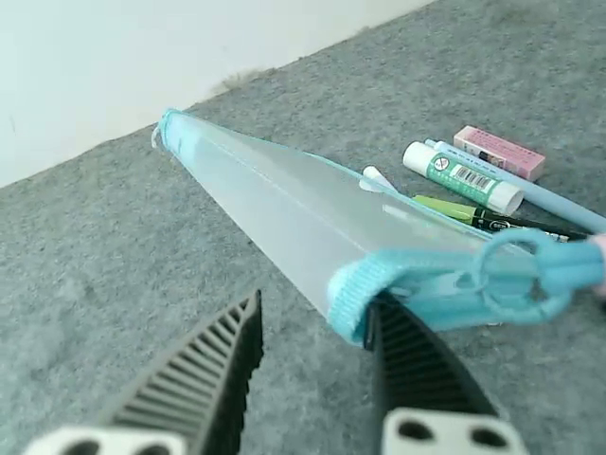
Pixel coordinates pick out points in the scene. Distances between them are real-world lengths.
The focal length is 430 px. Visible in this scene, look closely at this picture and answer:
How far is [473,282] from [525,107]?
253 mm

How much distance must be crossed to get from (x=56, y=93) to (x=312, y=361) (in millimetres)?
355

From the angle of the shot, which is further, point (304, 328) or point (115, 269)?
point (115, 269)

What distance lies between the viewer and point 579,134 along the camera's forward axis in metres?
0.29

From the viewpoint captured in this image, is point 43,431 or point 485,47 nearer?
point 43,431

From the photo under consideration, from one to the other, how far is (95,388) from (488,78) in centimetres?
36.7

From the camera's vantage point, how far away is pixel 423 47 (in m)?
0.41

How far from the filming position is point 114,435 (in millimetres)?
74

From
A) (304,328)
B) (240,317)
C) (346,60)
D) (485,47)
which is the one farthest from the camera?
(346,60)

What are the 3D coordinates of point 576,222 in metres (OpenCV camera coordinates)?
(0.157, -0.004, 0.246)

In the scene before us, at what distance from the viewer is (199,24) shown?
1.327ft

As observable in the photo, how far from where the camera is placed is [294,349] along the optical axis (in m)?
0.24

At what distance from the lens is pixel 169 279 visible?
30.4 centimetres

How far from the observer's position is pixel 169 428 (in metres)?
0.08

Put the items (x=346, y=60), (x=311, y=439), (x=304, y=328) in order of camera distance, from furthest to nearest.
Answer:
(x=346, y=60)
(x=304, y=328)
(x=311, y=439)

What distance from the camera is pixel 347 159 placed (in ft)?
1.09

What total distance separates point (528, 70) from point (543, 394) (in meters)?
0.26

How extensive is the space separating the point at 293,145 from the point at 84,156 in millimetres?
229

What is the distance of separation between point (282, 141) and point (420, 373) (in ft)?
1.00

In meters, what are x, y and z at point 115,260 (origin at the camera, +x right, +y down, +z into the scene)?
(-0.144, 0.024, 0.331)

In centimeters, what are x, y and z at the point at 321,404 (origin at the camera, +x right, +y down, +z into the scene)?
(1.0, 9.0, 22.1)

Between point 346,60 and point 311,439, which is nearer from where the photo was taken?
point 311,439

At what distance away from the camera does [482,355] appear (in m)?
0.21
